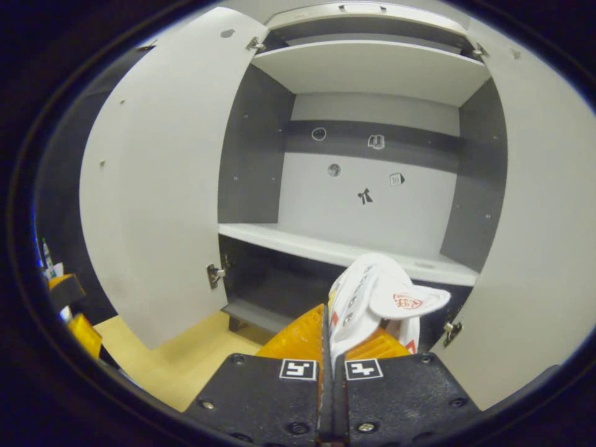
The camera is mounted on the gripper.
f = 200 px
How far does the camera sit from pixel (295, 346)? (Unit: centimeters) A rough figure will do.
9 cm
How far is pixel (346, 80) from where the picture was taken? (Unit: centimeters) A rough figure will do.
38 cm
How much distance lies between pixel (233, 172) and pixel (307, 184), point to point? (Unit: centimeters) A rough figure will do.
24 cm
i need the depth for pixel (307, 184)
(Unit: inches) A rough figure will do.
22 in
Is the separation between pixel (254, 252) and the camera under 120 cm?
Yes
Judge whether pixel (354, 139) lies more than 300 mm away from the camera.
Yes
